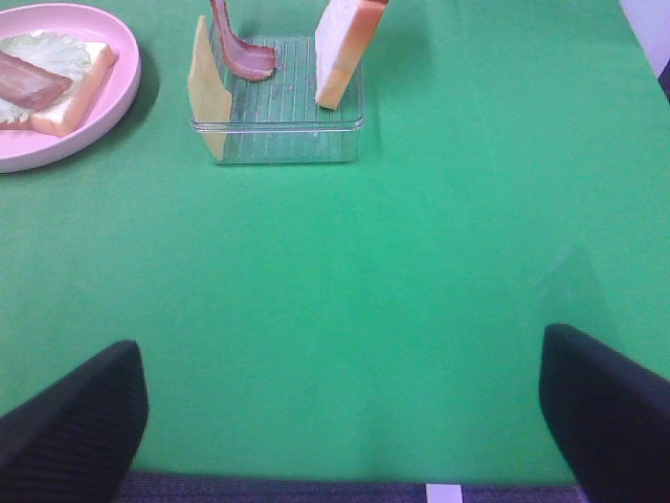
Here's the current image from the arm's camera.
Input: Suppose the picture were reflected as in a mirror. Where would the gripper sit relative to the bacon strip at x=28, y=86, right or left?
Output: Left.
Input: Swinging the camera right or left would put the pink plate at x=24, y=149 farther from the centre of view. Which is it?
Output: Right.
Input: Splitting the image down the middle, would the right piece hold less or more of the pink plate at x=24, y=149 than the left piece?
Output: Less.
